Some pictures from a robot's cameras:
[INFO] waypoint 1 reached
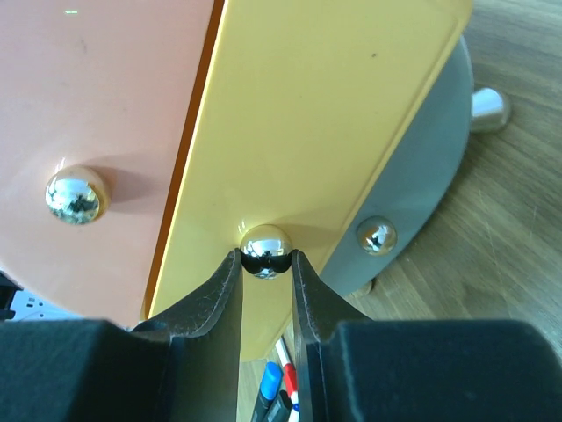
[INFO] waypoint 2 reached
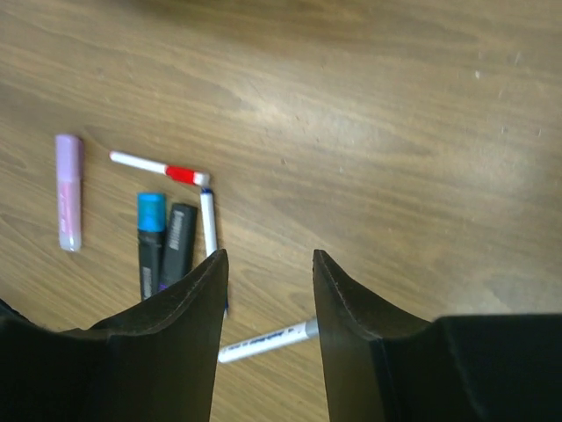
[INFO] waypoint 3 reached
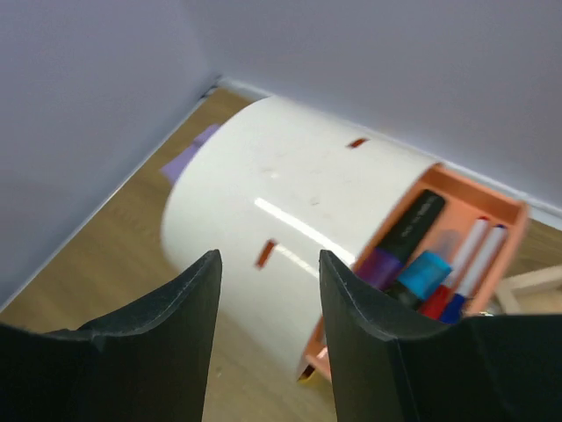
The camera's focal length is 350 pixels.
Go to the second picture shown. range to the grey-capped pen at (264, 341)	28.1 cm
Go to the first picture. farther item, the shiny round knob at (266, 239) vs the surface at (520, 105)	the surface at (520, 105)
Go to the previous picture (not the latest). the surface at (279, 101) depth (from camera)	26.3 cm
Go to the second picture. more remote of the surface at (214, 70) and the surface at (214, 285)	the surface at (214, 70)
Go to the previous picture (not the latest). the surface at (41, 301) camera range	40.0 cm
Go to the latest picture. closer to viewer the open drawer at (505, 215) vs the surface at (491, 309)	the open drawer at (505, 215)
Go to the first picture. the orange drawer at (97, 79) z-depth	11.9 cm
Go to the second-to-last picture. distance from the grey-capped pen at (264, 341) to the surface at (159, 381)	22.5 cm
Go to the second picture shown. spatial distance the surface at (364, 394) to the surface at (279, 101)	23.5 cm
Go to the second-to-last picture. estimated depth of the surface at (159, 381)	6.7 cm
